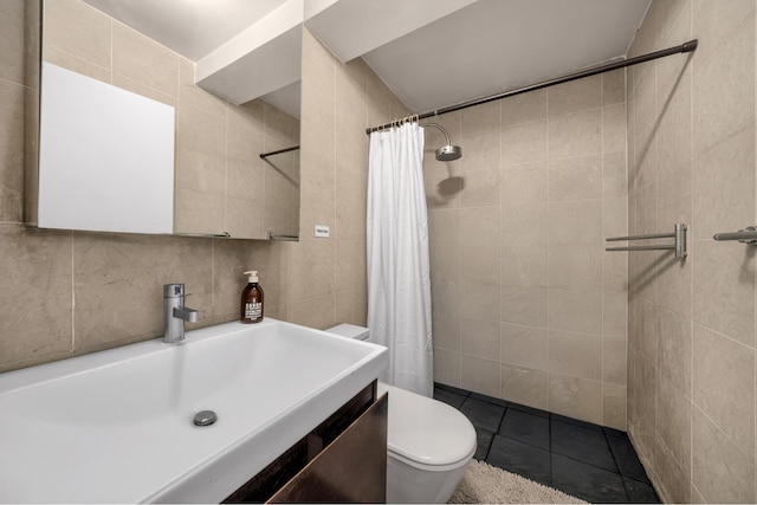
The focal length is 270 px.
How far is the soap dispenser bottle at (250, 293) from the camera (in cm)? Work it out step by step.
Endpoints: (252, 270), (252, 323)
Actual size: about 18.1 cm
Size in the image = 323 - 270 = 53 px
Depth = focal length * actual size / size in the image = 270 * 18.1 / 53 = 92.2 cm
